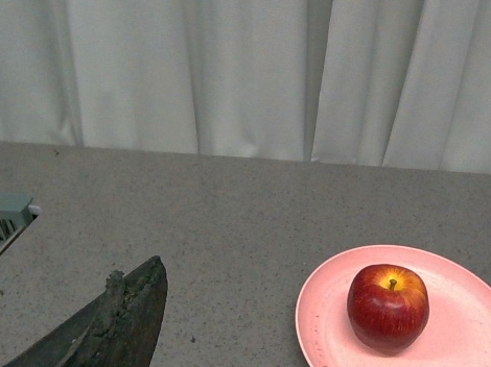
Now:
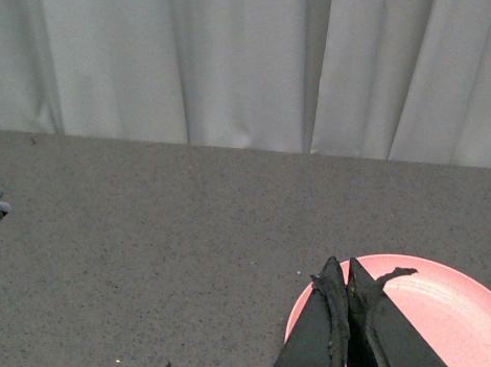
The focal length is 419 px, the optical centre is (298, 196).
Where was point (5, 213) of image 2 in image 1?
[36, 215]
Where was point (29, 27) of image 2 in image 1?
[56, 49]
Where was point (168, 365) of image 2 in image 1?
[193, 340]
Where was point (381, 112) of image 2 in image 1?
[375, 122]
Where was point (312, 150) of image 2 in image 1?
[313, 158]
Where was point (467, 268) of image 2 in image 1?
[454, 258]
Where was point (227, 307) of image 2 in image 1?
[241, 292]
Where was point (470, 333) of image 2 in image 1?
[457, 311]
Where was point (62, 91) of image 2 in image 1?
[83, 106]
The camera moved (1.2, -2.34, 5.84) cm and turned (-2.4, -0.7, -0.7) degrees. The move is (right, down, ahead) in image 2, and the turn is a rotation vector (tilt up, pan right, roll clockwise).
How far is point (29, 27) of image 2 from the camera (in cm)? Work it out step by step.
In image 1: (56, 49)
Lens distortion: small
With the camera's turn undone = (56, 49) rotated by (2.4, 0.7, 0.7) degrees = (61, 27)
Shift in x = 61 − 29 = 32 px
Pixels from centre = 61 − 298 = -237 px
Depth = (focal length × move right − pixels from centre × move ahead) ÷ shift = (419 × 1.2 − (-237) × 5.84) ÷ 32 = (502.8 − (-1384.08)) ÷ 32 = 1886.88 ÷ 32 = 59.0 cm
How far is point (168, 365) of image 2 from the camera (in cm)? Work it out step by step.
In image 1: (193, 340)
Lens distortion: small
With the camera's turn undone = (193, 340) rotated by (2.4, 0.7, 0.7) degrees = (198, 319)
Shift in y = 319 − 365 = -46 px
Pixels from centre = 319 − 196 = 123 px
Depth = (focal length × move down − pixels from centre × move ahead) ÷ shift = (419 × (-2.34) − 123 × 5.84) ÷ (-46) = (-980.46 − 718.32) ÷ (-46) = -1698.78 ÷ (-46) = 36.9 cm
